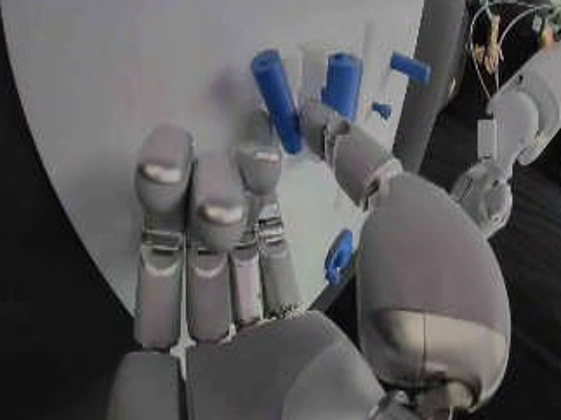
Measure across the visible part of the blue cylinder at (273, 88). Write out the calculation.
Real size ~ 5.0 cm
Opposite edges: (263, 53), (293, 153)
Size in pixels = sqrt((293 - 263)**2 + (153 - 53)**2) = 104 px
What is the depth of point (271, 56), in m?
0.10
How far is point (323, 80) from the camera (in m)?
0.17
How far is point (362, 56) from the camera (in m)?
0.19
